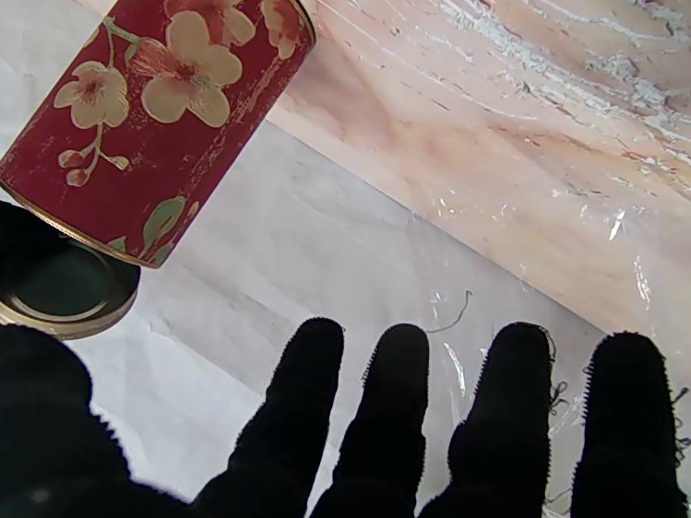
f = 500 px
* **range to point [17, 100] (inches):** 20.9
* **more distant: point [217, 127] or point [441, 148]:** point [441, 148]
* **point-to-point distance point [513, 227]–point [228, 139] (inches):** 9.5
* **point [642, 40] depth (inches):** 6.8
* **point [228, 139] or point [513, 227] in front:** point [228, 139]
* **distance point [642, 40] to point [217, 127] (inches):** 8.3
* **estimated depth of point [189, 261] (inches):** 20.2
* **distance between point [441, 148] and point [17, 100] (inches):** 18.1
